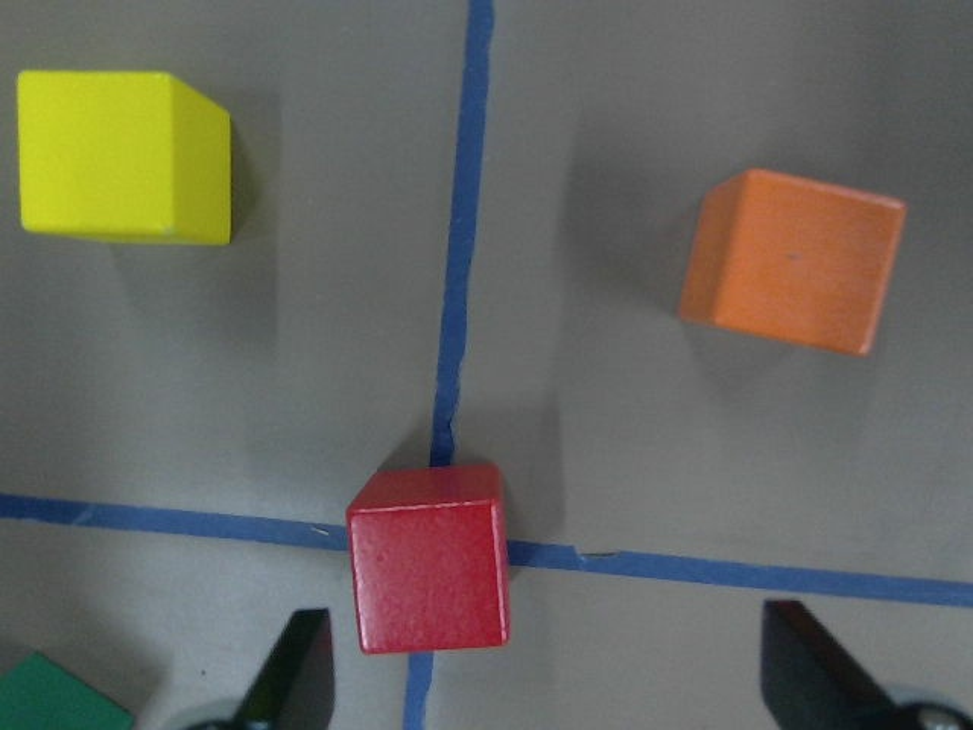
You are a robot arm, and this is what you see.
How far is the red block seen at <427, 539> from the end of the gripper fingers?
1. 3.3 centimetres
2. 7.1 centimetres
2. 7.1 centimetres
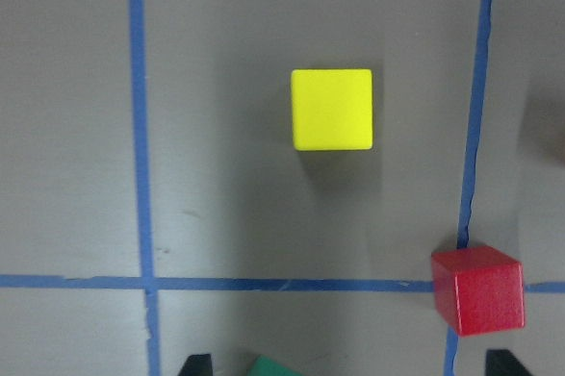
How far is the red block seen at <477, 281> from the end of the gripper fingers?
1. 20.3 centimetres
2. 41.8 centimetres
1. 20.3 centimetres
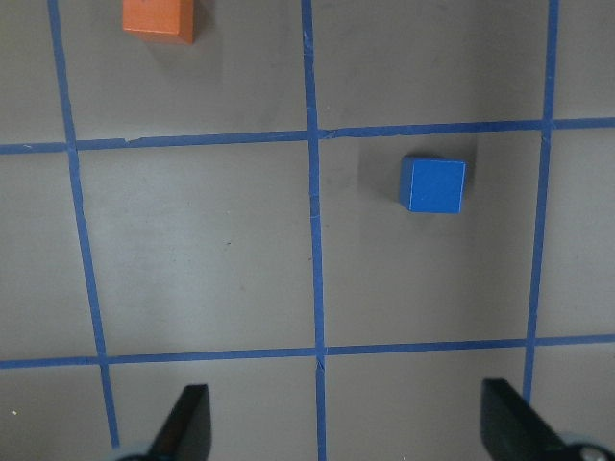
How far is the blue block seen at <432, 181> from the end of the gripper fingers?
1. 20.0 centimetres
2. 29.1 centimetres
2. 29.1 centimetres
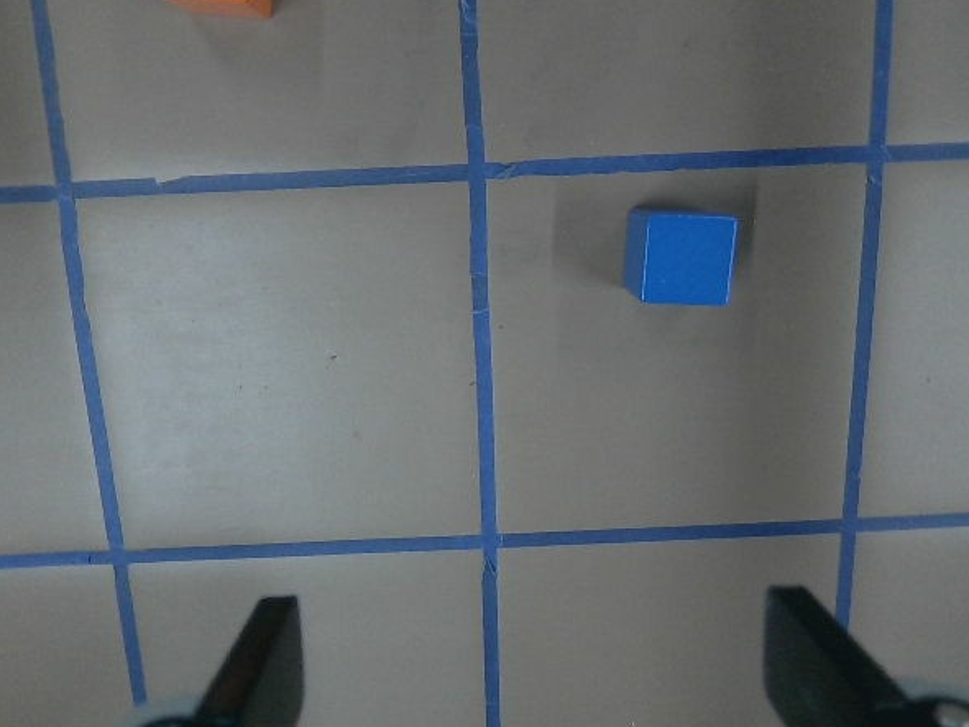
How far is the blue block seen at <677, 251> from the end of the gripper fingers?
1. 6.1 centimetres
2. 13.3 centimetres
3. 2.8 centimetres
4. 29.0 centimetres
4. 29.0 centimetres
